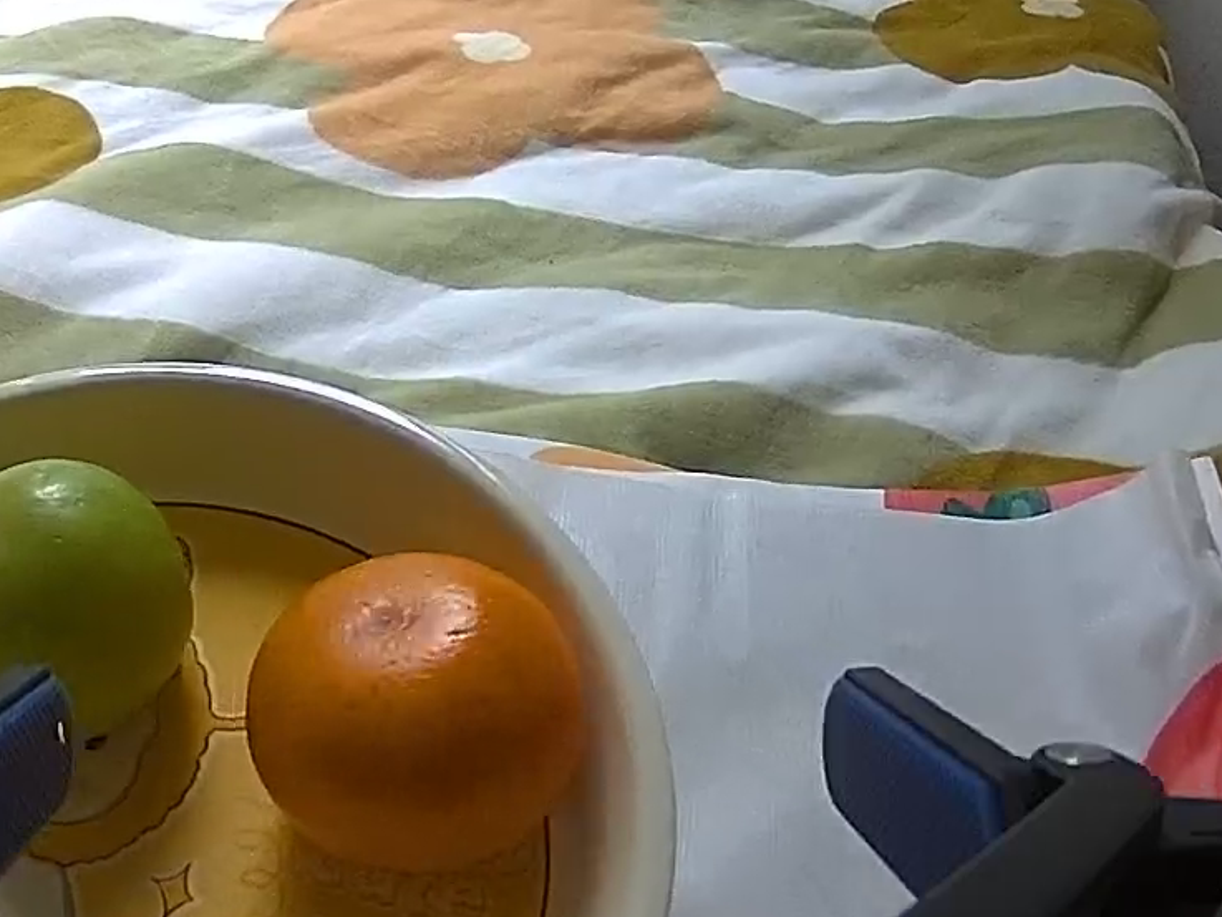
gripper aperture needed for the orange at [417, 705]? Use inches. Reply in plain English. The true width of the orange at [417, 705] is 2.3 in.
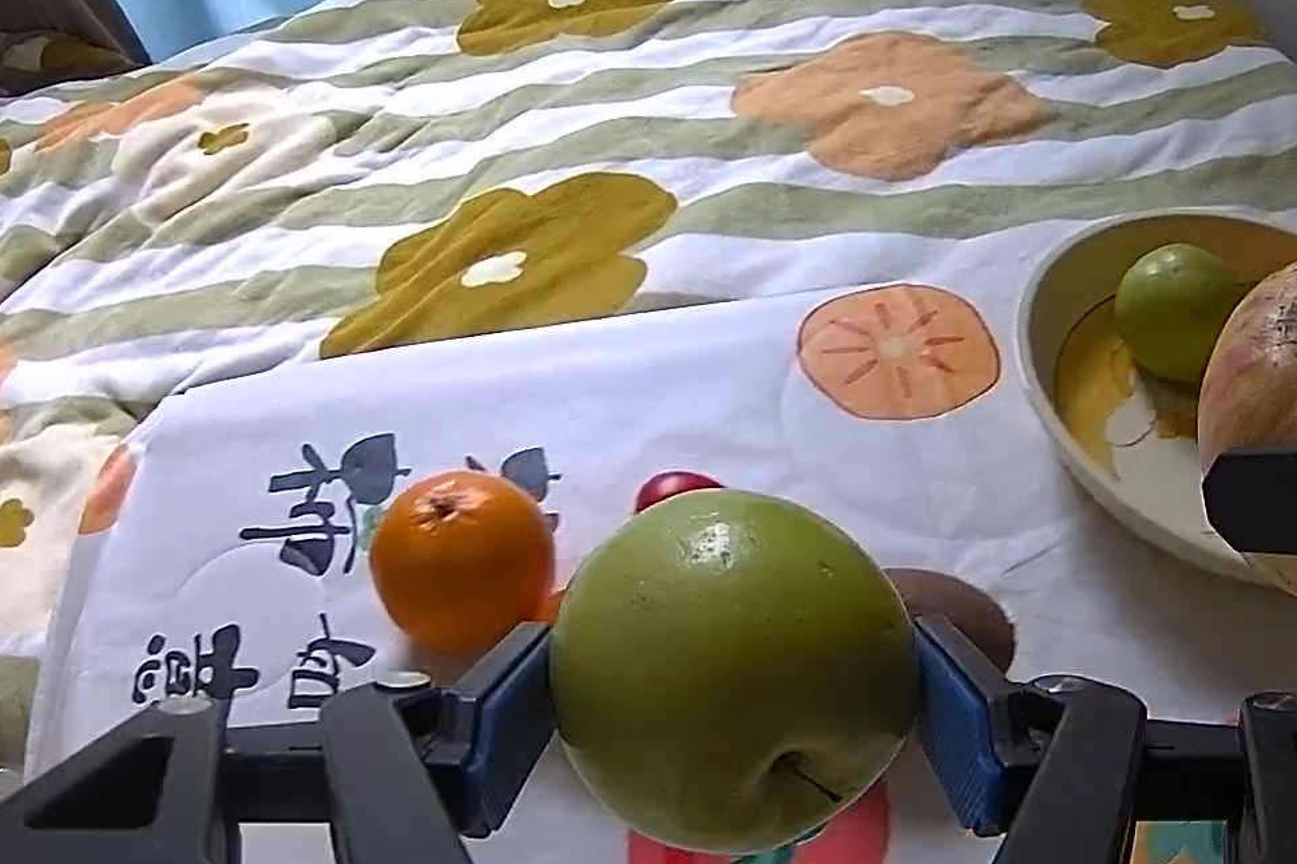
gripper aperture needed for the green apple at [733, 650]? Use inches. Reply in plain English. The true width of the green apple at [733, 650] is 1.9 in.
